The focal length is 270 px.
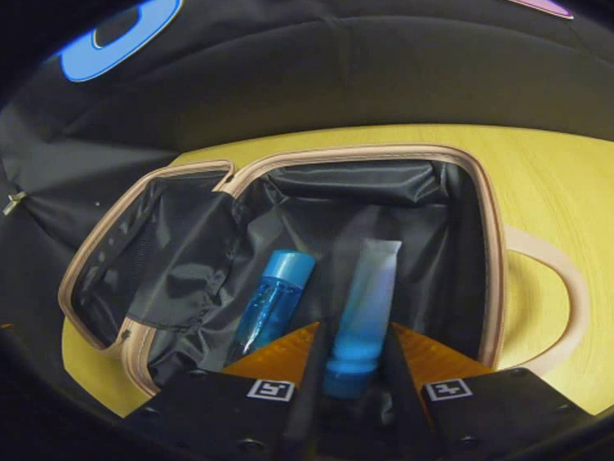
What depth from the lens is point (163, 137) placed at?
369 mm

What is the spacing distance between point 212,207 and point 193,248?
0.166ft

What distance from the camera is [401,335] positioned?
11.9cm

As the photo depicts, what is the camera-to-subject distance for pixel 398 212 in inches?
8.70

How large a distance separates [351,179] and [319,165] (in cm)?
3.6

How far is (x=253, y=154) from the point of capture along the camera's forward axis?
14.97 inches

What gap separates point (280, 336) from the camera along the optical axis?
186 millimetres

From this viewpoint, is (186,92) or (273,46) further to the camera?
(186,92)

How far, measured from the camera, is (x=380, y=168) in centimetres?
21.6

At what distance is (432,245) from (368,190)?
8.1 centimetres

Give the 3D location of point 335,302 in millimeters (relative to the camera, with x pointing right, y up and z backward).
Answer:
(21, -64, -194)

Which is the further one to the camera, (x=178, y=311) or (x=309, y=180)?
(x=309, y=180)

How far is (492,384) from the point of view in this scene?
53 mm

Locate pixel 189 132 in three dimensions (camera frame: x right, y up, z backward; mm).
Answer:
(-207, 186, -384)

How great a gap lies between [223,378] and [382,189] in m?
0.201

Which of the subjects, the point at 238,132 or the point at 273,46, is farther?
the point at 238,132

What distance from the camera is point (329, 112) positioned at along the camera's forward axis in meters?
0.346

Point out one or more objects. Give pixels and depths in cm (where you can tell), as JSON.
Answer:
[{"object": "suitcase", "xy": [490, 257], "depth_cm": 11.5}, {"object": "blue bottle", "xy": [272, 306], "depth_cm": 19.6}, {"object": "white-and-blue tube", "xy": [370, 289]}, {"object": "yellow table", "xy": [600, 199]}]
